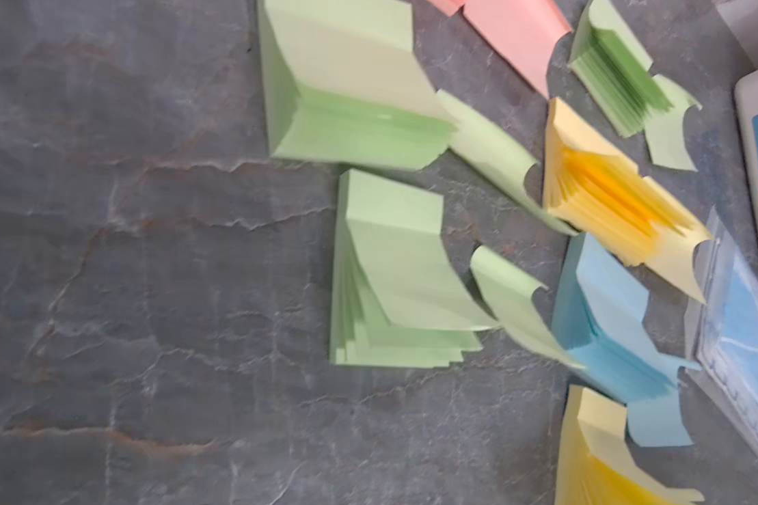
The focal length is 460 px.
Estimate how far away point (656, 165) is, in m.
0.375
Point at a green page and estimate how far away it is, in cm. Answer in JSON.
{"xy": [507, 285], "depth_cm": 25.2}
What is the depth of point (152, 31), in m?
0.164
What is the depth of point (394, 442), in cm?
19.9
